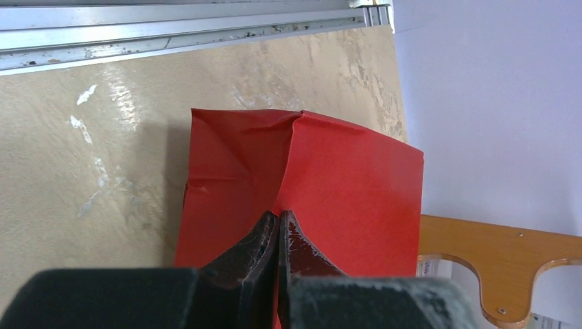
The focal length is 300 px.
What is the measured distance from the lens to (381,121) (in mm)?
422

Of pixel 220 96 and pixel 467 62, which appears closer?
pixel 220 96

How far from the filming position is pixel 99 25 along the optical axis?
191 mm

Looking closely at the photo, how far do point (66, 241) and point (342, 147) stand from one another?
0.17 meters

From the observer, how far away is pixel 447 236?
1.347 feet

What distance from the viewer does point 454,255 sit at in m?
0.38

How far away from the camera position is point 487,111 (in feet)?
1.38

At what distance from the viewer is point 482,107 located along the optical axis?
0.42 meters

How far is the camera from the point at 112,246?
18.0cm

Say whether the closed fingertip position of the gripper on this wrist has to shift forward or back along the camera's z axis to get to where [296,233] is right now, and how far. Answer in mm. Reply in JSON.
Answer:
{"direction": "back", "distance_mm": 40}

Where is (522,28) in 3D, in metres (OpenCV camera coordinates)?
(0.283, -0.173, 0.364)

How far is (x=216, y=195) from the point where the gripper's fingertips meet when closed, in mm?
47

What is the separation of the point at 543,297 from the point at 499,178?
0.17 metres

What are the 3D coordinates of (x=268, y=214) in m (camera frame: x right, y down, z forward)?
(-0.012, 0.021, 0.133)

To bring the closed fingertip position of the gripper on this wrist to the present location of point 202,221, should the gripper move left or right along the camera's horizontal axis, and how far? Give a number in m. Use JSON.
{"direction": "left", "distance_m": 0.047}

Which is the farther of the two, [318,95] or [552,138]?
[552,138]

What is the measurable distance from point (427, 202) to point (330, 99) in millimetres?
309

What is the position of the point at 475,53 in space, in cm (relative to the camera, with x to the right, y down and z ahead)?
(24.9, -15.8, 40.5)

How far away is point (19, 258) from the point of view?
0.493 ft

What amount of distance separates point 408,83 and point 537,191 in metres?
0.24

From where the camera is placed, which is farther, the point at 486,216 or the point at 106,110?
the point at 486,216

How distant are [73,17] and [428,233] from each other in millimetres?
454

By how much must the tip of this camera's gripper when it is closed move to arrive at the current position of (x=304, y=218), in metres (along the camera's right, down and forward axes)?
(0.012, 0.005, 0.018)

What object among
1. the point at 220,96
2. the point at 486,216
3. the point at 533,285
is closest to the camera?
the point at 220,96

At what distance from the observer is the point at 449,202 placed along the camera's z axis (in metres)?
0.50

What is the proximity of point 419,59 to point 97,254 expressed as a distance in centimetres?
47.2

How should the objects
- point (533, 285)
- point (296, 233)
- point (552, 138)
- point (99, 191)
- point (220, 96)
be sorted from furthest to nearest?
point (552, 138) > point (533, 285) > point (220, 96) > point (99, 191) > point (296, 233)
